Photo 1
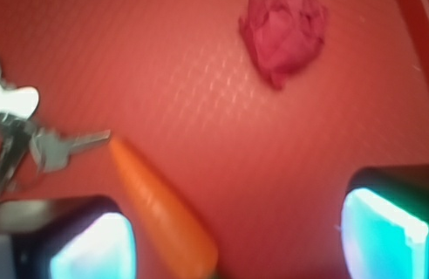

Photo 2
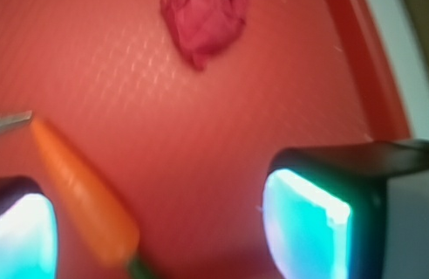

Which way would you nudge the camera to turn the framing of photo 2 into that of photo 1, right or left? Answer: Left
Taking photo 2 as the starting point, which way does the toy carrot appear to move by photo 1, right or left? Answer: Right
